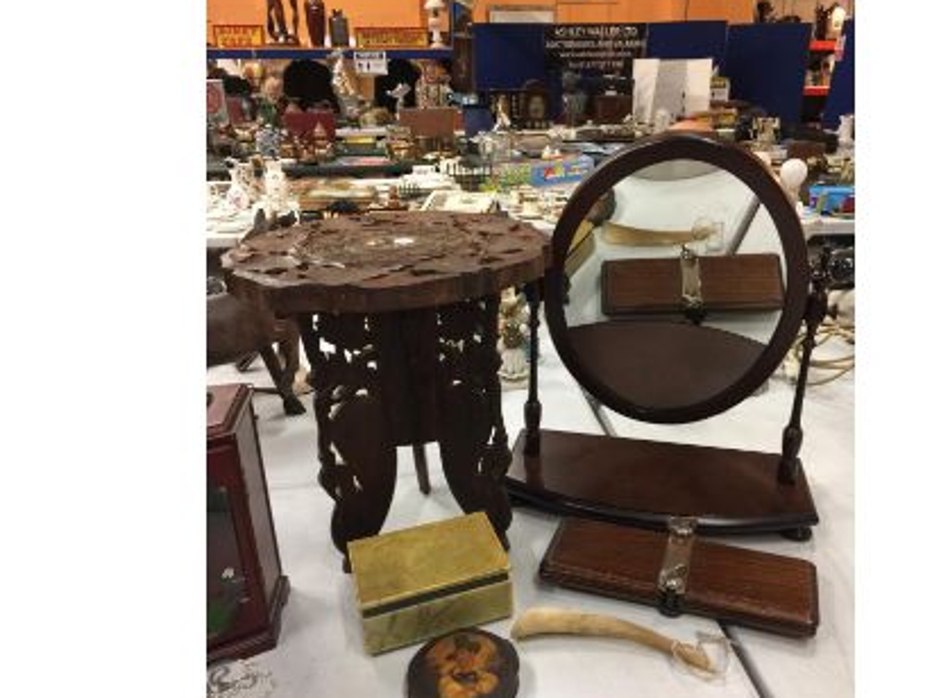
> Based on this photo, what's the distance between the mirror glass at [674, 284] and pixel [363, 429]? A rough figure will do. Spell it out.
eighteen inches
> please estimate depth for the mahogany swivel dressing table mirror at [674, 338]
A rough figure will do. Spell it out.
fifty-two inches
> Is the carved wooden table top at [386, 261] more distant from the camera than 20 inches? True or false?
true
